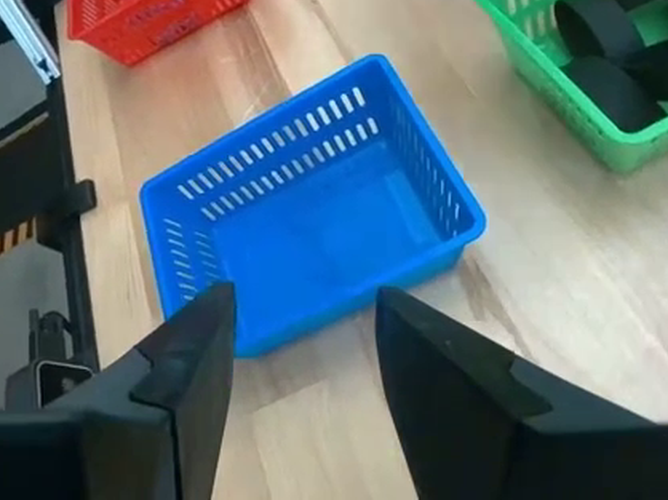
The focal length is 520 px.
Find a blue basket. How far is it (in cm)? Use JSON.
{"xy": [317, 210], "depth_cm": 30.5}
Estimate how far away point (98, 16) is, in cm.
44.3
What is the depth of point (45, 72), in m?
0.484
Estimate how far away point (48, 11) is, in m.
0.529
